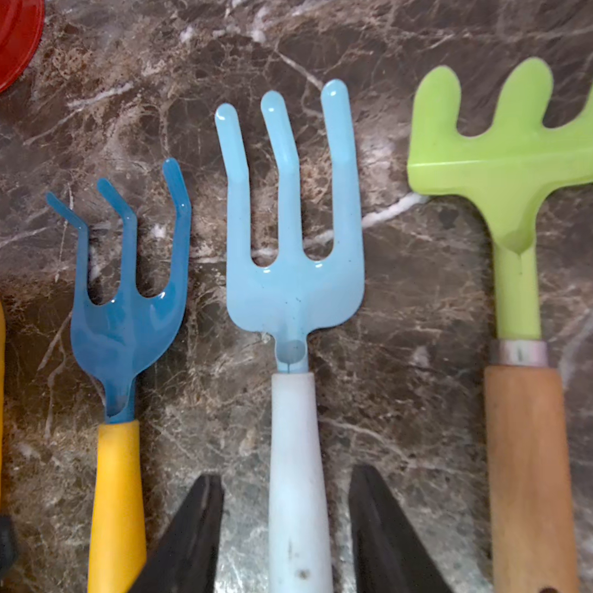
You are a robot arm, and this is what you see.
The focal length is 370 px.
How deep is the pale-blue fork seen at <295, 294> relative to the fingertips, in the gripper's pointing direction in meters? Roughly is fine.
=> Roughly 0.08 m
